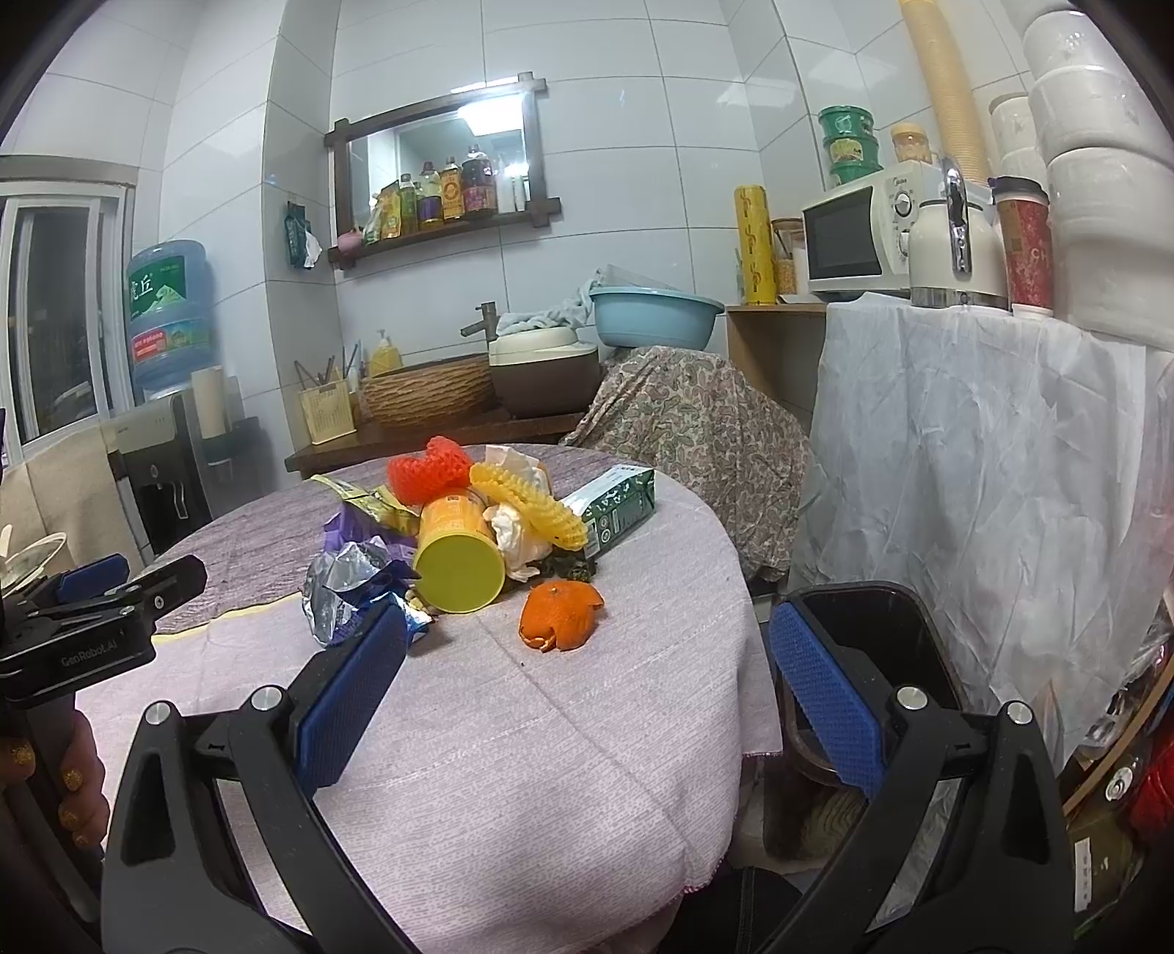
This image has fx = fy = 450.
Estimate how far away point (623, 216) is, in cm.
123.8
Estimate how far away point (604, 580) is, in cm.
35.9
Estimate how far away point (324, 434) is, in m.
1.09
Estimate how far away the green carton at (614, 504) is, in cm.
42.2
